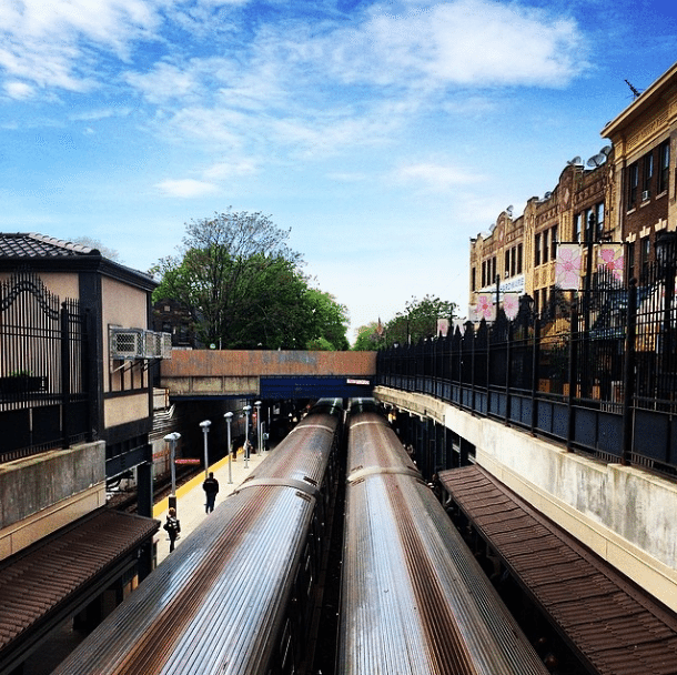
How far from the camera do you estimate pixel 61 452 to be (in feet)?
31.8

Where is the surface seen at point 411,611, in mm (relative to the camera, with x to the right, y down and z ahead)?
(784, 2950, 5996)

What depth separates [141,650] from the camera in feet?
16.9

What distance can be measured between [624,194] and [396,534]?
2000 centimetres

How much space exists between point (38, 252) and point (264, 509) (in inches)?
284

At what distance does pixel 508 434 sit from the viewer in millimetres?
10930

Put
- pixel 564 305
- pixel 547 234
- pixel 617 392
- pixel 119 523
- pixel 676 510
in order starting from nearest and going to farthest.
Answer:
pixel 676 510 → pixel 617 392 → pixel 564 305 → pixel 119 523 → pixel 547 234

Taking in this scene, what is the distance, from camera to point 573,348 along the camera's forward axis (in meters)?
8.37

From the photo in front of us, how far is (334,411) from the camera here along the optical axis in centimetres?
3409

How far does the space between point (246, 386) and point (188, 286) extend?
20380 millimetres

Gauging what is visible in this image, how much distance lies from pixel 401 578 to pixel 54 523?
19.5ft

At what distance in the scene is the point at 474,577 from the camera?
7176 mm

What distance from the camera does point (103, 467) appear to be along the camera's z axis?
1131 centimetres

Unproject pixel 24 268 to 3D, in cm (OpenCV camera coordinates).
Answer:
(-513, -113, 909)

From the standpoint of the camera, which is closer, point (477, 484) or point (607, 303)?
point (607, 303)

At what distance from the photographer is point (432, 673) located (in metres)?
4.82

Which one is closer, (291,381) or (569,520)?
(569,520)

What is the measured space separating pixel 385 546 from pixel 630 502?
3414mm

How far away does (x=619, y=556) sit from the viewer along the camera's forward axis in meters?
6.65

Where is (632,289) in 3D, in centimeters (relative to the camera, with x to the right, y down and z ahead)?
(345, -57, 654)

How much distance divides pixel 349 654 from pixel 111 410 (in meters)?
8.60

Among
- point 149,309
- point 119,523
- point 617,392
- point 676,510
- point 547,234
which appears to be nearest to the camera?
point 676,510

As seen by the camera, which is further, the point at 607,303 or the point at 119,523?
the point at 119,523
